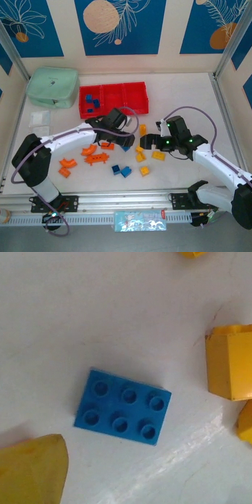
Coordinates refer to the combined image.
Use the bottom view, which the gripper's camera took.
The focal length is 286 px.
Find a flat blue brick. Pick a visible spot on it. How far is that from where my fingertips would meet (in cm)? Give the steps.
Where the fingertips would meet: at (164, 448), depth ≈ 9.4 cm
Flat blue brick: at (122, 407), depth ≈ 15.5 cm
Ahead = object depth - fingertip depth = 15.5 - 9.4 = 6.1 cm
Right of the fingertips ≈ -2.2 cm
Down from the fingertips ≈ 0.0 cm
Straight-line distance = √(ahead² + right² + down²) = √(6.1² + (-2.2)² + 0.0²) = 6.5 cm
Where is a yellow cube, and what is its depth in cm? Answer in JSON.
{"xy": [240, 363], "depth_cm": 16.0}
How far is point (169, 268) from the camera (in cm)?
18.3
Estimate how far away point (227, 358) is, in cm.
16.1
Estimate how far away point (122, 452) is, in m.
0.17
